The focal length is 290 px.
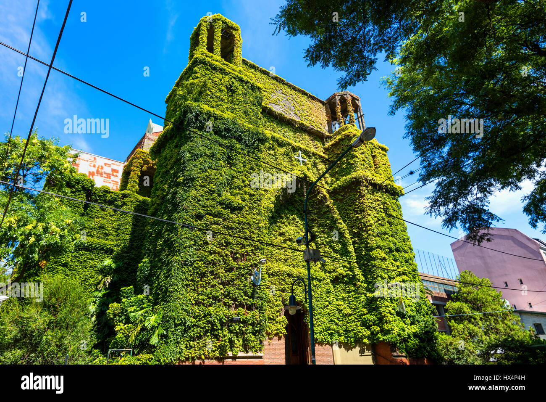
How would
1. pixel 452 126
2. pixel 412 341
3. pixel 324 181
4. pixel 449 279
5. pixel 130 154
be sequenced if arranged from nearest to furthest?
pixel 452 126 < pixel 412 341 < pixel 324 181 < pixel 130 154 < pixel 449 279

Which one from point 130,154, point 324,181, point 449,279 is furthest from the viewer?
point 449,279

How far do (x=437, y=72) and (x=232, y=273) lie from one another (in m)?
11.7

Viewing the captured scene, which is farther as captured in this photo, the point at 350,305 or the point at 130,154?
the point at 130,154

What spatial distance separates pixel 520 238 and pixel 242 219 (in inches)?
1574

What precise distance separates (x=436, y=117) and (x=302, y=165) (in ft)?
32.9

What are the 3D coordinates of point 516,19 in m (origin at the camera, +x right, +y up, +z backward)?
(7.49, 5.59, -8.91)

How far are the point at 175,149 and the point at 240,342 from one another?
34.1 ft

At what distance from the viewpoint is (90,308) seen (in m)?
14.9

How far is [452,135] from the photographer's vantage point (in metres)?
11.1

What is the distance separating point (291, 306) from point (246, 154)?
8.68 meters

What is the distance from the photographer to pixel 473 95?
9.88m

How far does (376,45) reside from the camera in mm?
9633

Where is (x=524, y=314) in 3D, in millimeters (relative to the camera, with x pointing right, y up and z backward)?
(27947, -12584, -32188)

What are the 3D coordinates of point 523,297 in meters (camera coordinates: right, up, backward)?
(30.26, -11.57, -34.91)

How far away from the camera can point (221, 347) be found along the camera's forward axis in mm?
11688

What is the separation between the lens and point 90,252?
17234 millimetres

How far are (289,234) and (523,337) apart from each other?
22.9 m

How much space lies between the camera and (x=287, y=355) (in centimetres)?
1507

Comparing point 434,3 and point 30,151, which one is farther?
point 30,151

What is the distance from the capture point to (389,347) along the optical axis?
15.3 metres

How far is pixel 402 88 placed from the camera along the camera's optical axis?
586 inches
